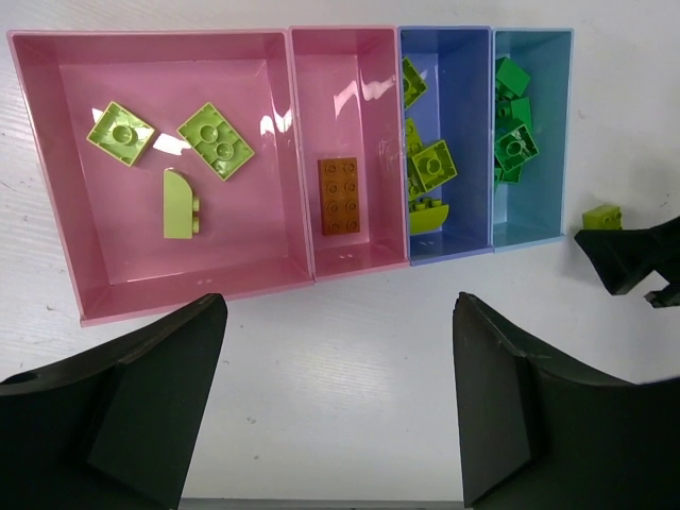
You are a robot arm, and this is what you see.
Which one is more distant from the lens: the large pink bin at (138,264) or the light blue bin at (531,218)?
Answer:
The light blue bin
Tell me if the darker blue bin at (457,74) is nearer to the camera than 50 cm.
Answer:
Yes
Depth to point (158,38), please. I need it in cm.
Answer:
Around 24.5 cm
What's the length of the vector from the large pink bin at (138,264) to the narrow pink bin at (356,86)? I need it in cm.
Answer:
Around 22.4 cm
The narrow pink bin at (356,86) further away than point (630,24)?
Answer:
No
